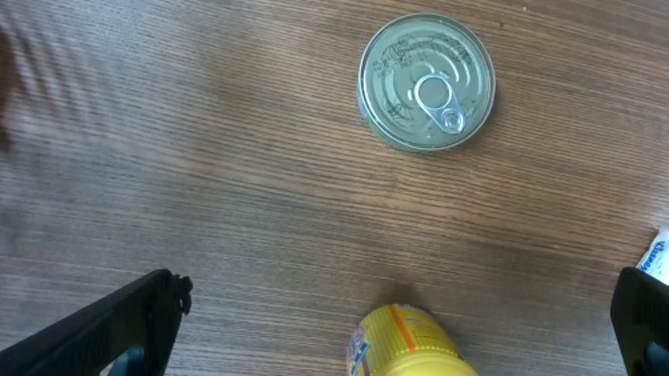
Question: For my lab report, what is the width of the round tin can at 425,87, in cm? A rough figure will do. Write numbers in words.
Answer: eight centimetres

Question: What's the depth to the round tin can at 425,87, in cm? A rough figure will do. Write numbers in words.
Answer: twenty-four centimetres

